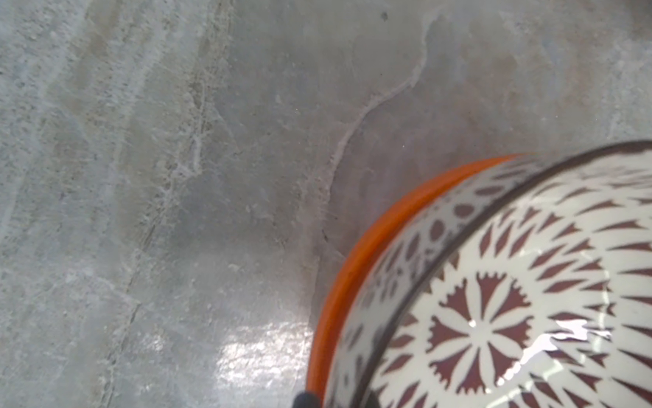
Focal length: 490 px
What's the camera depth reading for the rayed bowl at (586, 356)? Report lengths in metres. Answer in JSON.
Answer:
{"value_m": 0.151}
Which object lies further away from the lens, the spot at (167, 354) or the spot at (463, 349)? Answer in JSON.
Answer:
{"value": "spot at (167, 354)"}
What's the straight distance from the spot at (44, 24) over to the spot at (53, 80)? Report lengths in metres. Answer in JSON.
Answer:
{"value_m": 0.016}
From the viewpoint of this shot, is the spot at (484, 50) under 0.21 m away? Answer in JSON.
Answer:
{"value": true}
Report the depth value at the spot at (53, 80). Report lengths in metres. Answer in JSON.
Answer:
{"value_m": 0.154}
